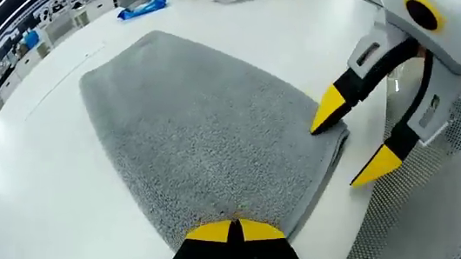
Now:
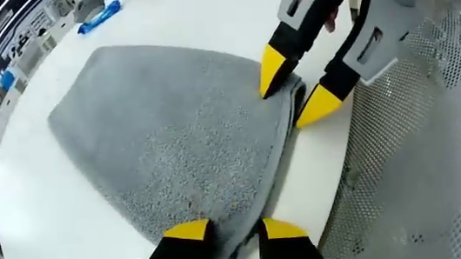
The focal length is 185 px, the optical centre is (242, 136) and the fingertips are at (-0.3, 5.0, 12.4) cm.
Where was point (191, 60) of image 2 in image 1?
[245, 72]
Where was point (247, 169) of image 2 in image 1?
[284, 195]
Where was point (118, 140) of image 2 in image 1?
[158, 128]
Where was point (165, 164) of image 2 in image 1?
[205, 169]
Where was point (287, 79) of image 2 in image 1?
[337, 123]
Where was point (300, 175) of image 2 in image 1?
[325, 213]
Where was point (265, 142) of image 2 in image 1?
[306, 176]
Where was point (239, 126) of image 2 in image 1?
[285, 153]
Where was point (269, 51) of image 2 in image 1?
[331, 91]
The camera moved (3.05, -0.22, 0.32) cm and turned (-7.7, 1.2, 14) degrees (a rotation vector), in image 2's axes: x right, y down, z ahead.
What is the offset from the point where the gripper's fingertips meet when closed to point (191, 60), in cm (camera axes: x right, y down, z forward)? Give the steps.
Same point in image 1: (245, 72)
Lens distortion: too large to triangulate
Estimated depth ~ 18.8 cm
Right of the camera ~ -5.7 cm
Down from the camera ~ -8.5 cm
Offset = (right, down, depth) - fingertips = (-5.7, -8.5, 18.8) - (-0.3, 5.0, 12.4) = (-5.4, -13.5, 6.4) cm
Between the fingers? no
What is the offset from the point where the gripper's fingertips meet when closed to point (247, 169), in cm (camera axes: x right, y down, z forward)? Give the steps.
Same point in image 1: (284, 195)
Lens distortion: small
With the camera's turn undone = (284, 195) rotated by (7.7, -1.2, -14) degrees = (288, 158)
Disparity in x = 288 - 247 = 41 px
Pixels from centre = 288 - 242 = 46 px
Depth = (focal length * move right - pixels from centre * move ahead) / disparity = (185 * 3.05 - 46 * 0.32) / 41 = (564.25 - 14.72) / 41 = 549.53 / 41 = 13.4 cm
Right of the camera = (x - centre x) * depth / focal length = (247 - 242) * 13.4 / 185 = 0.4 cm
Down from the camera = (y - centre y) * depth / focal length = (169 - 136) * 13.4 / 185 = 2.4 cm
Offset = (right, down, depth) - fingertips = (0.4, 2.4, 13.4) - (-0.3, 5.0, 12.4) = (0.7, -2.6, 1.0) cm
Between the fingers? no
